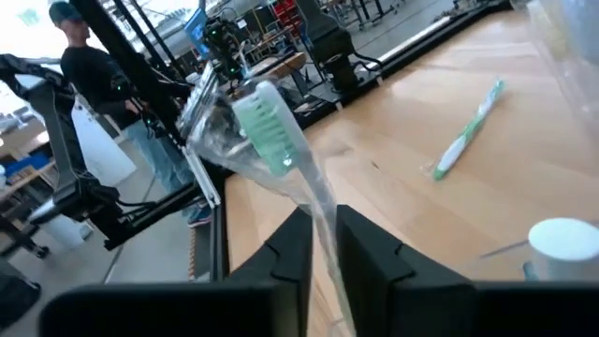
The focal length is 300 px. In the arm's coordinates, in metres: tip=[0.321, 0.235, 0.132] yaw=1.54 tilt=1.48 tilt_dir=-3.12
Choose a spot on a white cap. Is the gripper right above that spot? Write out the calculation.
White cap: at (563, 237)
Spot straight below the gripper: below the picture
Offset right in the picture ≈ 0.065 m
Offset up in the picture ≈ -0.012 m (as if seen from straight overhead; perspective puts the point's pixel above the landing spot)
Picture right, in the arm's axes = (cos(yaw), sin(yaw)) = (cos(1.54), sin(1.54)) = (0.031, 1.000)
Picture up, in the arm's axes = (-sin(yaw), cos(yaw)) = (-1.000, 0.031)
Move = offset right × picture right + offset up × picture up = 0.065 × (0.031, 1.000) + (-0.012) × (-1.000, 0.031) = (0.014, 0.065) m
Target = tip + move = (0.321, 0.235) + (0.014, 0.065) = (0.335, 0.300) m
Length of the move = √(0.014² + 0.065²) = 0.066 m
Lined up (within 0.02 m)? 0.066 ≥ 0.02, so no
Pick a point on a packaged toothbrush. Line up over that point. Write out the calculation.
Packaged toothbrush: at (264, 126)
Spot straight below the gripper: below the picture
Offset right in the picture ≈ -0.005 m
Offset up in the picture ≈ 0.016 m
Picture right, in the arm's axes = (cos(yaw), sin(yaw)) = (cos(1.54), sin(1.54)) = (0.031, 1.000)
Picture up, in the arm's axes = (-sin(yaw), cos(yaw)) = (-1.000, 0.031)
Move = offset right × picture right + offset up × picture up = -0.005 × (0.031, 1.000) + 0.016 × (-1.000, 0.031) = (-0.016, -0.005) m
Target = tip + move = (0.321, 0.235) + (-0.016, -0.005) = (0.305, 0.230) m
Length of the move = √((-0.016)² + (-0.005)²) = 0.017 m
Lined up already (within 0.02 m)? 0.017 < 0.02, so yes
